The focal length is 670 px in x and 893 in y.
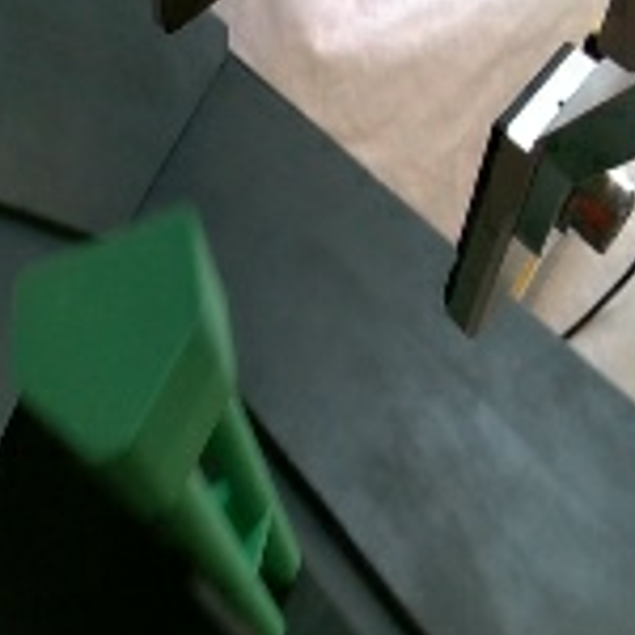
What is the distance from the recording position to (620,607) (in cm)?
38.1

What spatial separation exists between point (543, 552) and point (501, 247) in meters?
0.308

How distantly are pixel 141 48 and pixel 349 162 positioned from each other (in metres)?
0.186

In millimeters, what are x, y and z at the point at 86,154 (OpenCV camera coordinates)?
(-167, -89, 466)

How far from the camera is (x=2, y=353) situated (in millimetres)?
301

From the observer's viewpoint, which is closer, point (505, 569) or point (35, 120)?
point (505, 569)

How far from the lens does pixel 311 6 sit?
2.272ft

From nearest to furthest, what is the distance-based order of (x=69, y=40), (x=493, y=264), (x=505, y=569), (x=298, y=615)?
(x=493, y=264), (x=298, y=615), (x=505, y=569), (x=69, y=40)

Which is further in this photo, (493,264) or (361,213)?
(361,213)

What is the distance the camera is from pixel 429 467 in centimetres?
41.5

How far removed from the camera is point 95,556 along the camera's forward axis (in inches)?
7.12

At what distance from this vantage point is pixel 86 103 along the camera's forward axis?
469 mm

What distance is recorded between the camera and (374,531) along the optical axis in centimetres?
39.1

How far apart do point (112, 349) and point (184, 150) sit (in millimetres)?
450

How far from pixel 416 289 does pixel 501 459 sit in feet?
0.372

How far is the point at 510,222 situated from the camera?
4.65 inches

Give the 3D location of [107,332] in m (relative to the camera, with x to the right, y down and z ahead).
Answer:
(-0.041, 0.002, 0.127)

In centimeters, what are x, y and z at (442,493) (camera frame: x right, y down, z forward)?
(7.4, 7.8, 40.7)

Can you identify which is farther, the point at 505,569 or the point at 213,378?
the point at 505,569

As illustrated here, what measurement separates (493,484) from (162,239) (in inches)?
12.72

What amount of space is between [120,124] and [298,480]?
0.250 metres

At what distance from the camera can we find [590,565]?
39.2 cm

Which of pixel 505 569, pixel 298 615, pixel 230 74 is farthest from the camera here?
pixel 230 74
